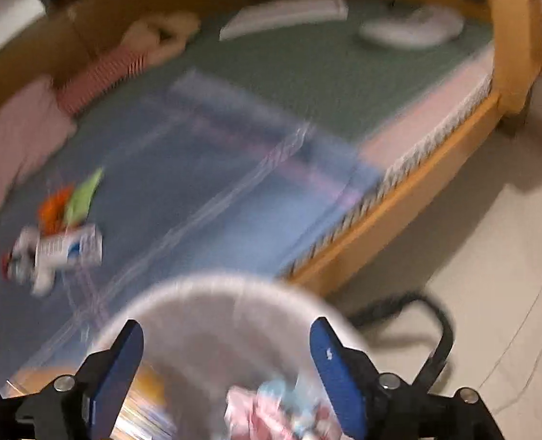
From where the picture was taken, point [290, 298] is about 22.1 centimetres away.
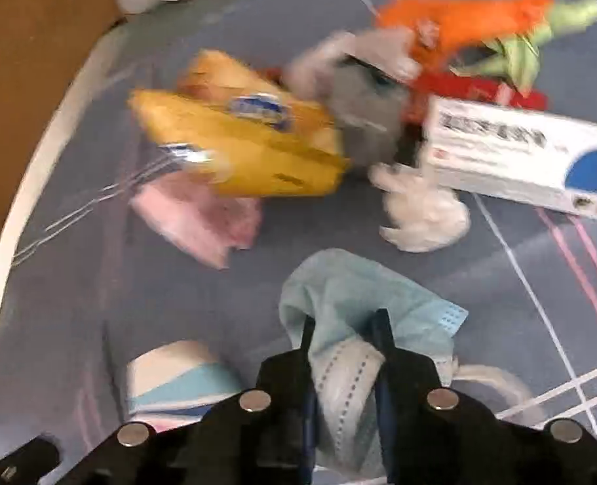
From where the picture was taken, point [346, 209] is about 24.6 centimetres away.
